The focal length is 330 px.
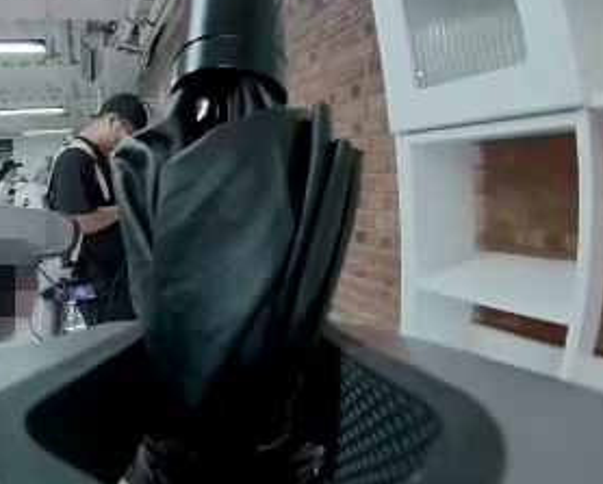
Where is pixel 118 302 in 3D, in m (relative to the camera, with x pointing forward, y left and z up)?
(1.137, 0.682, -0.258)

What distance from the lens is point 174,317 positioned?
8.0cm

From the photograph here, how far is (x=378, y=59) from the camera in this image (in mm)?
855

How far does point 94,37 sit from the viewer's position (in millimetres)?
2463

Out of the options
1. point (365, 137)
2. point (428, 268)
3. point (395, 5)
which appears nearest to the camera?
point (395, 5)

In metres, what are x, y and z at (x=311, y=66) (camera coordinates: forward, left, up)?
(1.082, -0.054, 0.633)

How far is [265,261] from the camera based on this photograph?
0.246 ft

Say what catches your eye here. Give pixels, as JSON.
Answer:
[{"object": "umbrella", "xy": [226, 202]}]

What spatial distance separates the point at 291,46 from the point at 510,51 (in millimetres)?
1008

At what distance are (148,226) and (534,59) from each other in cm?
45.8

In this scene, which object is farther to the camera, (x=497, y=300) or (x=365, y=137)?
(x=365, y=137)

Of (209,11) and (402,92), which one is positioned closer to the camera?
(209,11)

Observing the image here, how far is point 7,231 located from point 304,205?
0.170m

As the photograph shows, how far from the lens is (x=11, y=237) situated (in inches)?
5.45

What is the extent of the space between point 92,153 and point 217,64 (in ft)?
3.934

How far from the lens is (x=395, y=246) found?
38.43 inches

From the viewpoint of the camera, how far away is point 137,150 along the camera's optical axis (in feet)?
0.282

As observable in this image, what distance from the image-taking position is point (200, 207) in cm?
7.9
